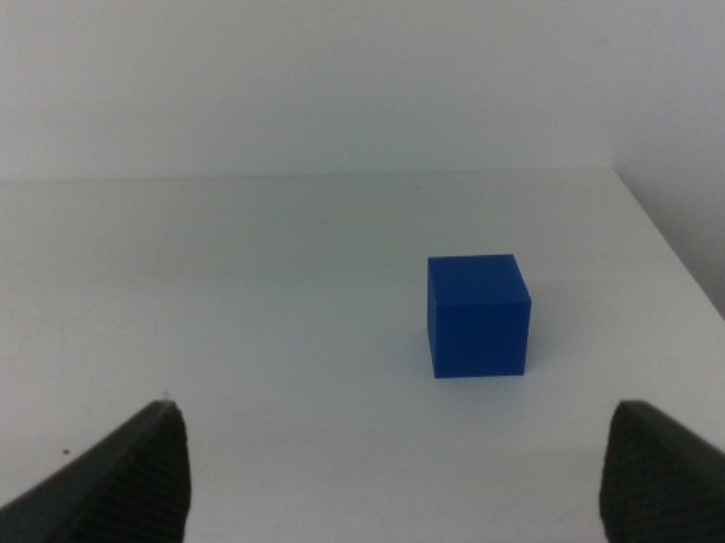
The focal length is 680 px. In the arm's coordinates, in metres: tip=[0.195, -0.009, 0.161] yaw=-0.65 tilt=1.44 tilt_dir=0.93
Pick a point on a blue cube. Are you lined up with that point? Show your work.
Blue cube: at (478, 314)
Going straight down, the gripper lands: below the image
Gap right in the image: about 0.050 m
Gap up in the image: about 0.218 m
Image right, in the arm's axes = (cos(yaw), sin(yaw)) = (cos(-0.65), sin(-0.65)) = (0.796, -0.605)
Image up, in the arm's axes = (-sin(yaw), cos(yaw)) = (0.605, 0.796)
Move = gap right * image right + gap up * image up = 0.050 * (0.796, -0.605) + 0.218 * (0.605, 0.796) = (0.172, 0.143) m
Target = tip + move = (0.195, -0.009) + (0.172, 0.143) = (0.367, 0.134) m
Length of the move = sqrt(0.172^2 + 0.143^2) = 0.224 m
Lined up (within 0.02 m)? 0.224 >= 0.02, so no
